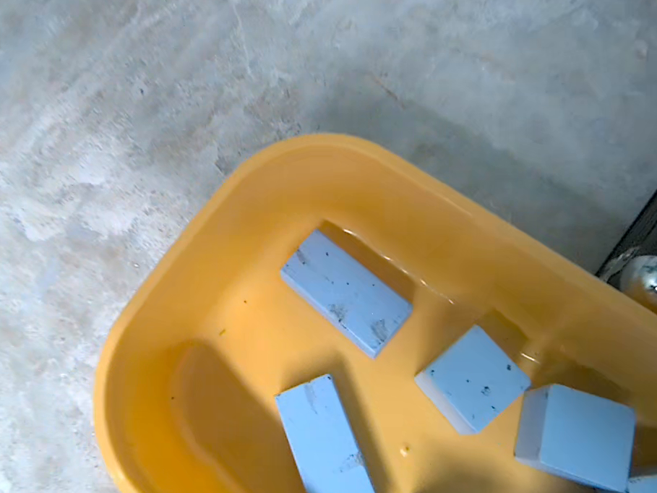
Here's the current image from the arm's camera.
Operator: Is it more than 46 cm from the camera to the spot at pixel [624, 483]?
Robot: no
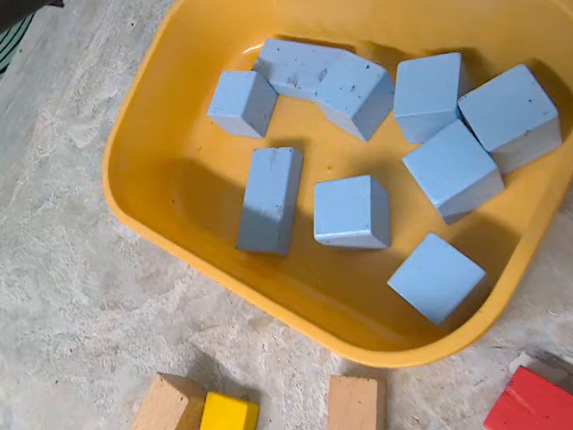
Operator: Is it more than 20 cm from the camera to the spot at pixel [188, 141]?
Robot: yes
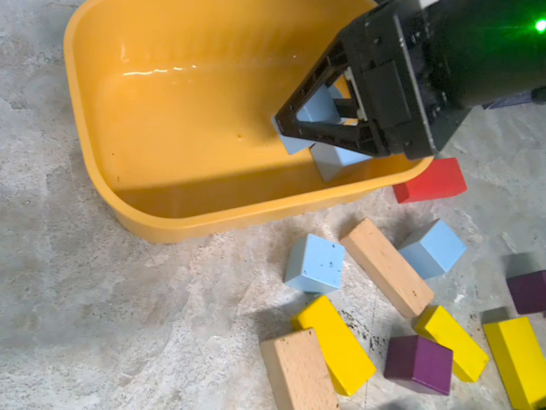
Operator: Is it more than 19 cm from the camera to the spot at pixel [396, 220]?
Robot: yes
